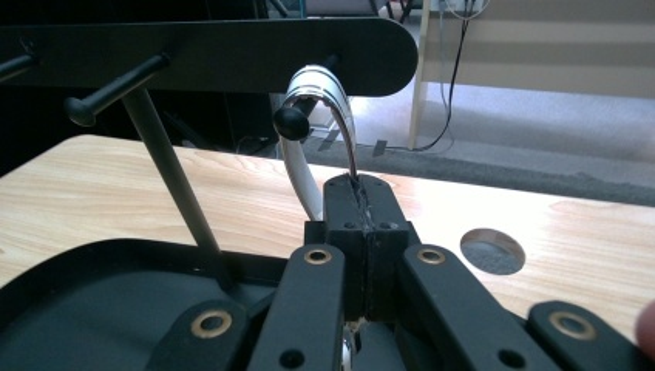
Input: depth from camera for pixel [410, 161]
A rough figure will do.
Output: about 1.45 m
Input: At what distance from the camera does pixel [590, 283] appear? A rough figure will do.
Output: about 0.24 m
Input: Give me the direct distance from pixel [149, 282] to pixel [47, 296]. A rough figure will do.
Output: about 0.07 m
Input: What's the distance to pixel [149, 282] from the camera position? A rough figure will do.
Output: about 0.26 m
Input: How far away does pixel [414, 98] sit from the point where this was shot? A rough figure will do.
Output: about 1.42 m
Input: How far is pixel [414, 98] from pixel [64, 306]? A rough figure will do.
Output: about 1.38 m
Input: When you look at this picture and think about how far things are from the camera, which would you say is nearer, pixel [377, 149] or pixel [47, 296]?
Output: pixel [47, 296]
